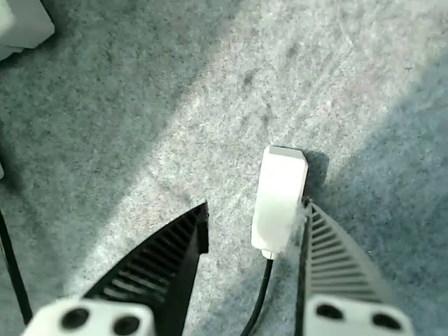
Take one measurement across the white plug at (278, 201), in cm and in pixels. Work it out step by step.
Real size: about 6.0 cm
Edges: (269, 258), (287, 148)
Apparent size = sqrt((287 - 269)^2 + (258 - 148)^2) = 111 px
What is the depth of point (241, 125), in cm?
17.0
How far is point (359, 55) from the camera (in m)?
0.156
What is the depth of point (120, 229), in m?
0.193
